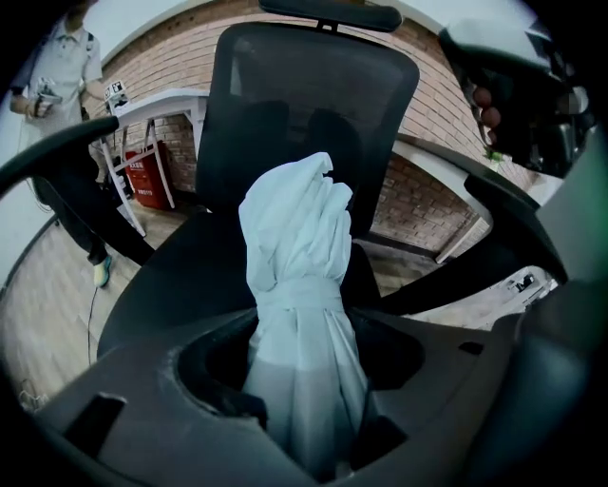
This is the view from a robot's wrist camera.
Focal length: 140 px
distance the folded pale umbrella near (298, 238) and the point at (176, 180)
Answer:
About 140.3 centimetres
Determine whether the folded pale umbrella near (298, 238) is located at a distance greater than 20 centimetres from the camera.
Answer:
No
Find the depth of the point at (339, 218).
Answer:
About 9.4 centimetres
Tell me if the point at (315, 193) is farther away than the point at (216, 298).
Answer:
No
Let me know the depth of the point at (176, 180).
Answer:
About 89.8 centimetres
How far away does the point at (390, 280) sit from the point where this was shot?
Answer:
About 97.6 centimetres
